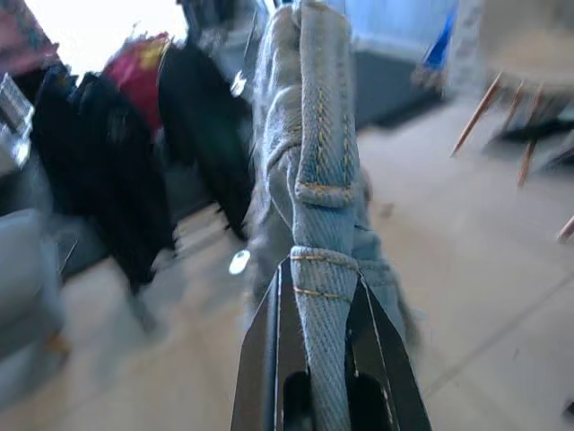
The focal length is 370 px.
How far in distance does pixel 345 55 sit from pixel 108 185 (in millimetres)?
998

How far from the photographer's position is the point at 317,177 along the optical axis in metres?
0.083

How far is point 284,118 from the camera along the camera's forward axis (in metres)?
0.100

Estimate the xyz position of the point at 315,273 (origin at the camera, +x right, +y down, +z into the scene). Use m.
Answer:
(0.005, 0.012, 0.074)

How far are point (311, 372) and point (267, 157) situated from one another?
0.057 meters

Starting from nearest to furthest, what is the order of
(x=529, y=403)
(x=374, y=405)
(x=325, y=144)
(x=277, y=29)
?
(x=374, y=405)
(x=325, y=144)
(x=277, y=29)
(x=529, y=403)

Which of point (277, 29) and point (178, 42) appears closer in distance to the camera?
point (277, 29)

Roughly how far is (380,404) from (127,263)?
41.74 inches

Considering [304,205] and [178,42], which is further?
[178,42]

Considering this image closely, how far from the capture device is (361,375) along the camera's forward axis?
64 millimetres

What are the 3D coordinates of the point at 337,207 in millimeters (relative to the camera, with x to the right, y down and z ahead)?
(11, -1, 81)

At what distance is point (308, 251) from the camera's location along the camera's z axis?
0.076 m

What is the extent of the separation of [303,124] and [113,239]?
1.008 metres

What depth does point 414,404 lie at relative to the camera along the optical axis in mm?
64

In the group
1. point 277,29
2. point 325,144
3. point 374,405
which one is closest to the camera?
point 374,405

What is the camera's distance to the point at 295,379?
65 millimetres

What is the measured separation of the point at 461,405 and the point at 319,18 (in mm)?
1034

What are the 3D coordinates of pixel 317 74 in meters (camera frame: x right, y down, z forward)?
(0.007, -0.037, 0.098)

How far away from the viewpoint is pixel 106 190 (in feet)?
3.150

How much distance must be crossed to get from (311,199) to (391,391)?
0.040 m

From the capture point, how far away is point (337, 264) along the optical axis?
0.074 m

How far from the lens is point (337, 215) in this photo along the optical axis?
8.1cm

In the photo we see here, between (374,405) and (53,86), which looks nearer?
(374,405)
